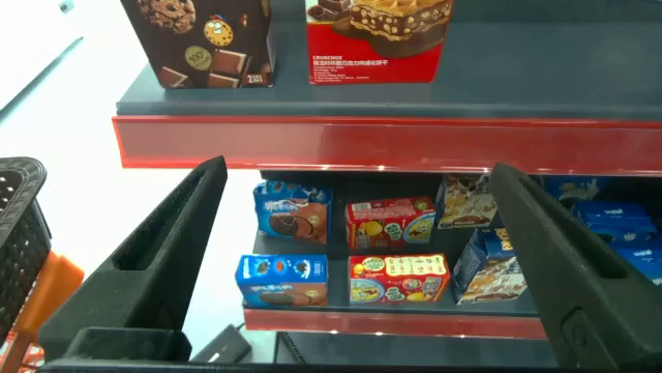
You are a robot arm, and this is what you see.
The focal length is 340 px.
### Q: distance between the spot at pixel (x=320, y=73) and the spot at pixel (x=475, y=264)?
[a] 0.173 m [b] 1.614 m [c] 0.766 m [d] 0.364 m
[d] 0.364 m

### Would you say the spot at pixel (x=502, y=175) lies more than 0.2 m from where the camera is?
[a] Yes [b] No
[b] No

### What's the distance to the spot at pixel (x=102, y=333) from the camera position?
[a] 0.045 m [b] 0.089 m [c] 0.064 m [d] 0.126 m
[c] 0.064 m

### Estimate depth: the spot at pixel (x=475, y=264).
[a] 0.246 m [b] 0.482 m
[b] 0.482 m

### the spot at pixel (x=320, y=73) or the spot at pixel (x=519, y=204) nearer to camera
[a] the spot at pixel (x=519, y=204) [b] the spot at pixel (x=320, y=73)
[a] the spot at pixel (x=519, y=204)

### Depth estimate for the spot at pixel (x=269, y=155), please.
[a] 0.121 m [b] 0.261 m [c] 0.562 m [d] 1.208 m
[b] 0.261 m

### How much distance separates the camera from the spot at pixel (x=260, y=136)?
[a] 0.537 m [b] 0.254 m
[b] 0.254 m

